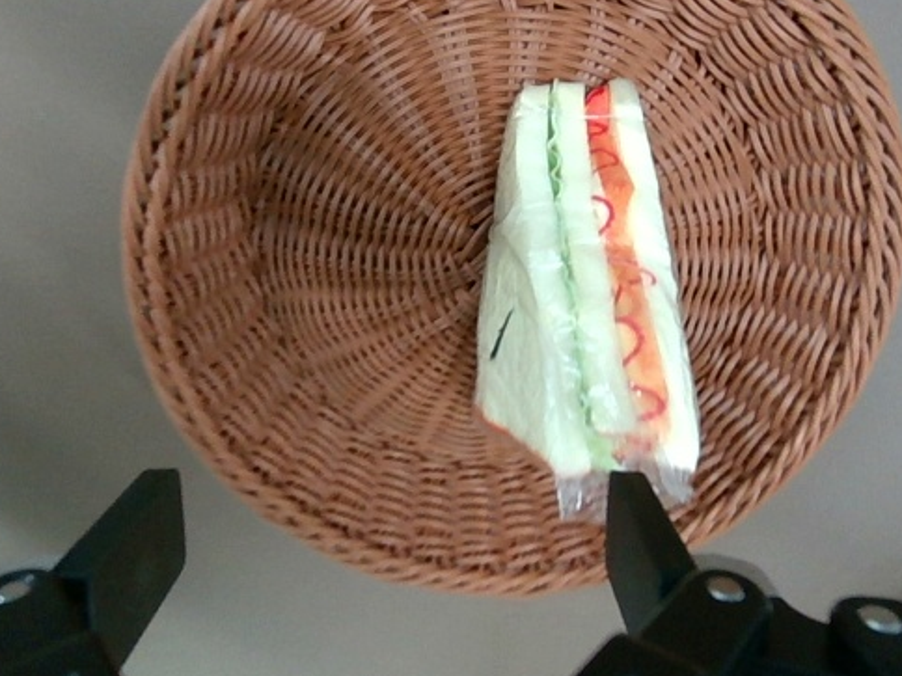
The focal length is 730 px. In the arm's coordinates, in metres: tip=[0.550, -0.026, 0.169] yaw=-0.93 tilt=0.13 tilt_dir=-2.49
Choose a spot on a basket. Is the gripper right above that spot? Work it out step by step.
Basket: at (300, 298)
Where the gripper would land: (423, 271)
Error right in the picture: about -0.054 m
Error up in the picture: about -0.014 m
Picture right, in the arm's axes = (cos(yaw), sin(yaw)) = (cos(-0.93), sin(-0.93)) = (0.598, -0.802)
Picture up, in the arm's axes = (-sin(yaw), cos(yaw)) = (0.802, 0.598)
Move = error right * picture right + error up * picture up = -0.054 * (0.598, -0.802) + (-0.014) * (0.802, 0.598) = (-0.044, 0.035) m
New position = tip + move = (0.550, -0.026) + (-0.044, 0.035) = (0.506, 0.009) m
Distance to move = sqrt((-0.044)^2 + 0.035^2) = 0.056 m
Lined up (within 0.02 m)? 0.056 >= 0.02, so no
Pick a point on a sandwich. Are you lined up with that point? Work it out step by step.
Sandwich: at (589, 298)
Where the gripper would land: (423, 271)
Error right in the picture: about 0.055 m
Error up in the picture: about 0.017 m, ignoring height (the point only appears below the landing spot because of the viewpoint)
Picture right, in the arm's axes = (cos(yaw), sin(yaw)) = (cos(-0.93), sin(-0.93)) = (0.598, -0.802)
Picture up, in the arm's axes = (-sin(yaw), cos(yaw)) = (0.802, 0.598)
Move = error right * picture right + error up * picture up = 0.055 * (0.598, -0.802) + 0.017 * (0.802, 0.598) = (0.047, -0.034) m
New position = tip + move = (0.550, -0.026) + (0.047, -0.034) = (0.597, -0.060) m
Distance to move = sqrt(0.047^2 + (-0.034)^2) = 0.058 m
Lined up (within 0.02 m)? 0.058 >= 0.02, so no
